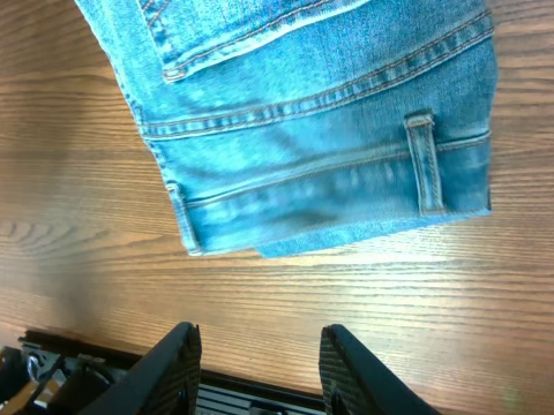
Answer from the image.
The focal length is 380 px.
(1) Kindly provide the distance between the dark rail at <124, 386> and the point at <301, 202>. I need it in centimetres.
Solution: approx 24.0 centimeters
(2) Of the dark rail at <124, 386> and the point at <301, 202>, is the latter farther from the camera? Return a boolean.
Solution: True
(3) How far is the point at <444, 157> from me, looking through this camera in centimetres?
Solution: 25.0 centimeters from the camera.
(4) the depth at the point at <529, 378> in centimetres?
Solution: About 33.0 centimeters.
